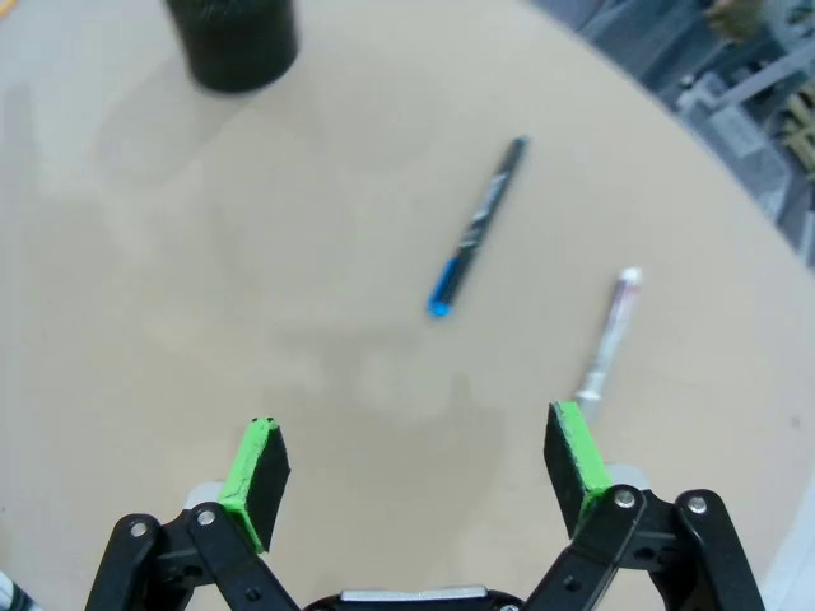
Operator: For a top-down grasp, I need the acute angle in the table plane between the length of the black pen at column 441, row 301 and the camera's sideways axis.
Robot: 63°
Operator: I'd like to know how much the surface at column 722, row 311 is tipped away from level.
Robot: 0°
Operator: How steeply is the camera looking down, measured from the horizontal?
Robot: 79°
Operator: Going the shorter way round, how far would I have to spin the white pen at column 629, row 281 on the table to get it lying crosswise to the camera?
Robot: 65°
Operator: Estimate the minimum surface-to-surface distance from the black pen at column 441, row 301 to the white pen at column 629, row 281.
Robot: 98 mm
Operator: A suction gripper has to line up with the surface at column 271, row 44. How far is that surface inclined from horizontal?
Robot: 88°
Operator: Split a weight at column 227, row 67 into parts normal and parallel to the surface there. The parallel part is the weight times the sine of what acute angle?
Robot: 87°
